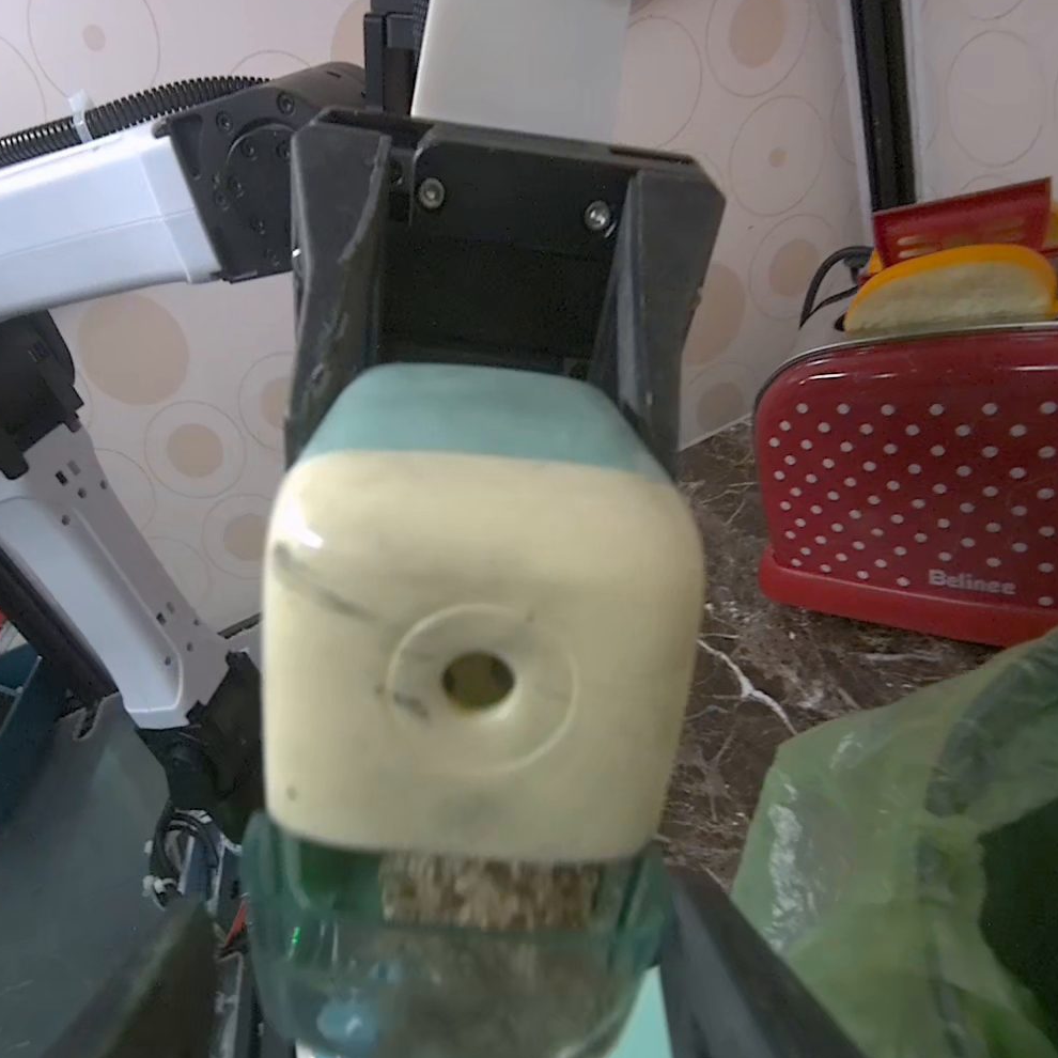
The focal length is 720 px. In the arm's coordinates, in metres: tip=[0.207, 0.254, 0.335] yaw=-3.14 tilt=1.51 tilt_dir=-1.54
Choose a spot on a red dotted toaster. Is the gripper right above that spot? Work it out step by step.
Red dotted toaster: at (998, 468)
Spot straight below the gripper: (448, 931)
Offset right in the picture ≈ 0.252 m
Offset up in the picture ≈ 0.300 m
Picture right, in the arm's axes = (cos(yaw), sin(yaw)) = (cos(-3.14), sin(-3.14)) = (-1.000, -0.002)
Picture up, in the arm's axes = (-sin(yaw), cos(yaw)) = (0.002, -1.000)
Move = offset right · picture right + offset up · picture up = 0.252 · (-1.000, -0.002) + 0.300 · (0.002, -1.000) = (-0.251, -0.301) m
Goal = tip + move = (0.207, 0.254) + (-0.251, -0.301) = (-0.044, -0.047) m
Distance to move = √((-0.251)² + (-0.301)²) = 0.392 m
Lined up (within 0.02 m)? 0.392 ≥ 0.02, so no
